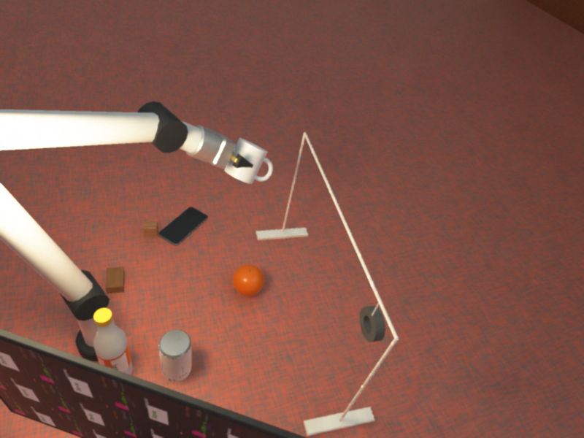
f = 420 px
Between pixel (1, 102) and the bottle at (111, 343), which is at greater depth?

pixel (1, 102)

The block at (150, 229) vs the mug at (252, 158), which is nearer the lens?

mug

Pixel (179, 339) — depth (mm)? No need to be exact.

883

